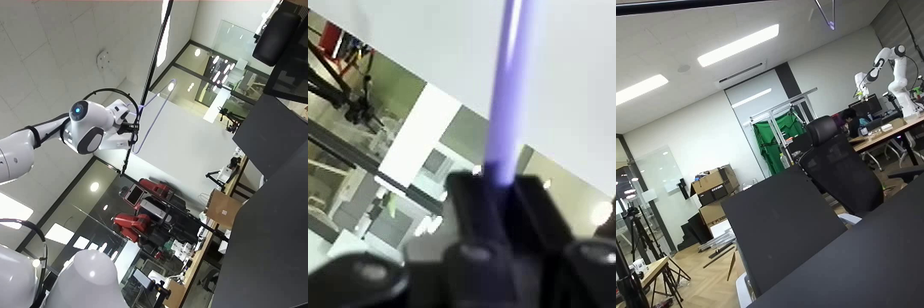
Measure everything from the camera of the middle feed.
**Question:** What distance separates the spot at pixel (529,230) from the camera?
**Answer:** 15 centimetres

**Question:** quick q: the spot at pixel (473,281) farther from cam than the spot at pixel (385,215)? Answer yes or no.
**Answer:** no

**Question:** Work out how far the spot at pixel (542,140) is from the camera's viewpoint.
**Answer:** 256 centimetres

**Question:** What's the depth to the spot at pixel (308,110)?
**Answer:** 429 centimetres

